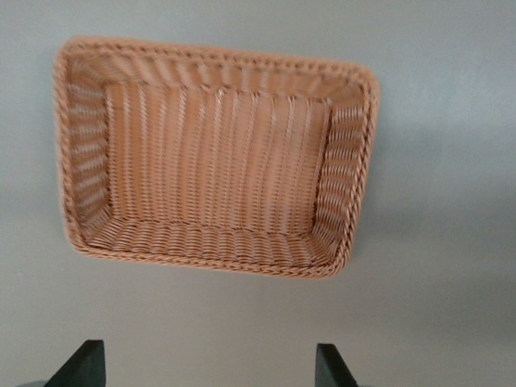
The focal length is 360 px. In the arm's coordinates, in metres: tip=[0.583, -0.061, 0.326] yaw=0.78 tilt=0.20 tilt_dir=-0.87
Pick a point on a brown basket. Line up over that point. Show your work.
Brown basket: pixel (213, 158)
Where the gripper would land: (229, 204)
Gap right in the picture ≈ -0.018 m
Gap up in the picture ≈ 0.061 m
Picture right, in the arm's axes = (cos(yaw), sin(yaw)) = (cos(0.78), sin(0.78)) = (0.711, 0.703)
Picture up, in the arm's axes = (-sin(yaw), cos(yaw)) = (-0.703, 0.711)
Move = gap right × picture right + gap up × picture up = -0.018 × (0.711, 0.703) + 0.061 × (-0.703, 0.711) = (-0.056, 0.031) m
Target = tip + move = (0.583, -0.061) + (-0.056, 0.031) = (0.527, -0.030) m
Distance to move = √((-0.056)² + 0.031²) = 0.064 m
Lined up before the move (within 0.02 m)? 0.064 ≥ 0.02, so no
